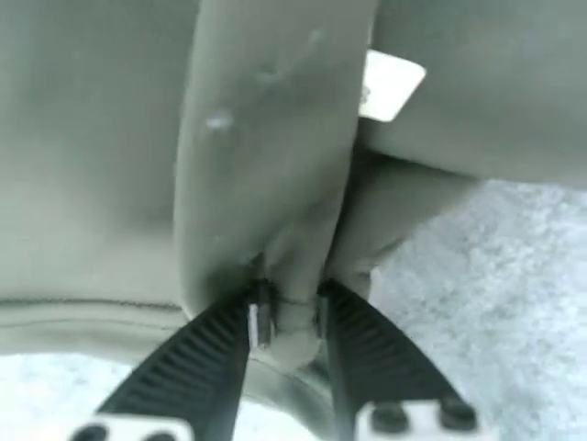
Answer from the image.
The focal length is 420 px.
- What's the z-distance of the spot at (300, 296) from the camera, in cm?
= 13.7
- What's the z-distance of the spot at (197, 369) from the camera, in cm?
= 10.3
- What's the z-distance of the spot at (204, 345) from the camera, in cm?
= 11.1
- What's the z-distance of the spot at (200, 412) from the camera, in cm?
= 9.1
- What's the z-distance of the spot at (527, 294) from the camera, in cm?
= 14.4
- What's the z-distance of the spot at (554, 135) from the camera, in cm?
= 10.6
